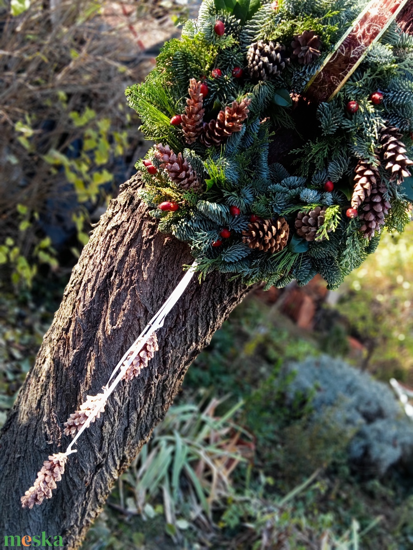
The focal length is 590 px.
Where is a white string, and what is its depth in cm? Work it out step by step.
Pixel: (135, 349)
Edge pixels: (64, 453), (196, 263)
Size in the image = √((196 - 64)² + (453 - 263)²) = 231 px
Real size ≈ 27.1 cm
Distance = focal length × real size / size in the image = 590 × 27.1 / 231 = 69.2 cm
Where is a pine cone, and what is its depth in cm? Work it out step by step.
Pixel: (193, 113)
Edge pixels: (190, 142), (195, 80)
Size in the image = √((195 - 190)² + (142 - 80)²) = 62 px
Real size ≈ 6.9 cm
Distance = focal length × real size / size in the image = 590 × 6.9 / 62 = 65.7 cm
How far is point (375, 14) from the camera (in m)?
0.62
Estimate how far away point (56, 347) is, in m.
0.77
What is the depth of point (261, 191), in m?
0.67
